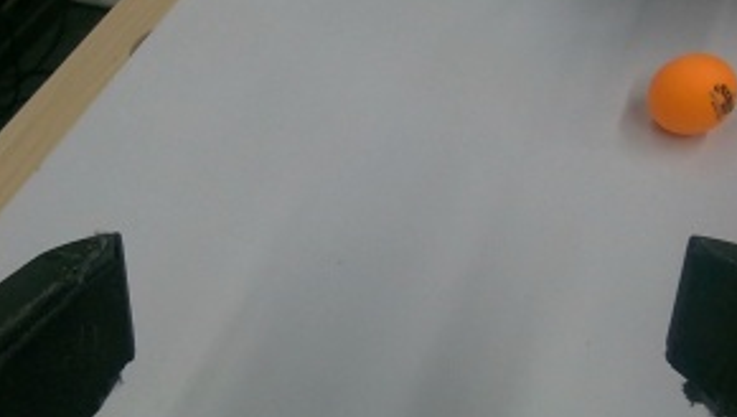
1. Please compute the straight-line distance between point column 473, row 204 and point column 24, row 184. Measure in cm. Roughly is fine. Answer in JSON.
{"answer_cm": 31}
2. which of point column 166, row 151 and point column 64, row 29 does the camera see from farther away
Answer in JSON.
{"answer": "point column 64, row 29"}
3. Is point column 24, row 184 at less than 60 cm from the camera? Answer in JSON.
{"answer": true}
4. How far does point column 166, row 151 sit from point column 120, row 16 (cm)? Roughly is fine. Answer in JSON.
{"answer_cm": 21}
